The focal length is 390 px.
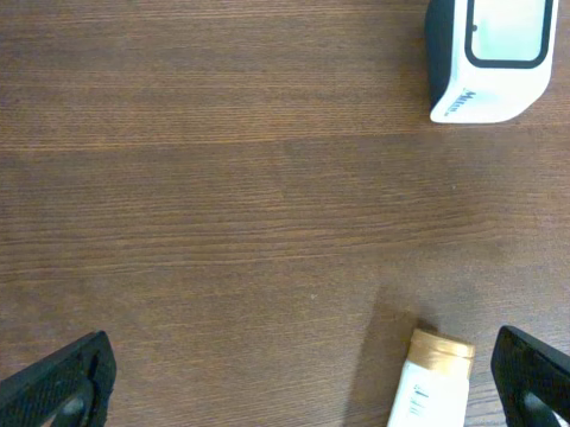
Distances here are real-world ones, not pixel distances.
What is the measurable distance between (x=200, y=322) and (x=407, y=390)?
0.565ft

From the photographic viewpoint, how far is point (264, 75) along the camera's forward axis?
354 millimetres

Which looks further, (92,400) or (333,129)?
(333,129)

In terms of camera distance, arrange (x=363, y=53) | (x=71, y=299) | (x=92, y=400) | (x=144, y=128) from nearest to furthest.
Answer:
(x=92, y=400)
(x=71, y=299)
(x=144, y=128)
(x=363, y=53)

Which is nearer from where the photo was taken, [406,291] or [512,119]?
[406,291]

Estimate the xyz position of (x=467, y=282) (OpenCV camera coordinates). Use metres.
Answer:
(0.166, 0.063, 0.340)

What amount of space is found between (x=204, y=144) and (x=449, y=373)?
27.4cm

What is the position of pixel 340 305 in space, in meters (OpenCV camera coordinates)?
(0.048, 0.079, 0.329)

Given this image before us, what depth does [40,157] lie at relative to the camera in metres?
0.329

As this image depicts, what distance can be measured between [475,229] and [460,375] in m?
0.132

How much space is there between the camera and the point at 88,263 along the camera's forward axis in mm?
320

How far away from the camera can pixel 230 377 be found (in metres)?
0.314

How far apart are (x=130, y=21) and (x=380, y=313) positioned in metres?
0.341

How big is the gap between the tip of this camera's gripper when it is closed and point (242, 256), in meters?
0.238

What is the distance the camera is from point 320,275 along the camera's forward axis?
1.088 ft

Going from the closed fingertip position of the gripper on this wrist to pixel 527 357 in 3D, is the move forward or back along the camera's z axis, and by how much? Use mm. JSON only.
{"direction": "back", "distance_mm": 19}

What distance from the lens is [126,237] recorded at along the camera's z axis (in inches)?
12.78

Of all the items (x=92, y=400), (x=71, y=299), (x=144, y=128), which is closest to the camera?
(x=92, y=400)

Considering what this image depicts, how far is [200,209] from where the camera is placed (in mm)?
333

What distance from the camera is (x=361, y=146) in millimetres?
351

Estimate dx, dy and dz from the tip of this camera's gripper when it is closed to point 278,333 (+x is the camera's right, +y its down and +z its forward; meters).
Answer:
(-0.010, 0.067, 0.227)

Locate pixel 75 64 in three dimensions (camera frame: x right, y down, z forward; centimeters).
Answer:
(-18.1, -12.9, 34.2)

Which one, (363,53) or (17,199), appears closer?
(17,199)

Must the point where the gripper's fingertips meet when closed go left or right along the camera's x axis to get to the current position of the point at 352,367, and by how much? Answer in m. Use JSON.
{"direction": "right", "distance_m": 0.052}

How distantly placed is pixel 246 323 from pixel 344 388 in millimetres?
99

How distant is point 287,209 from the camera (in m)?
0.338
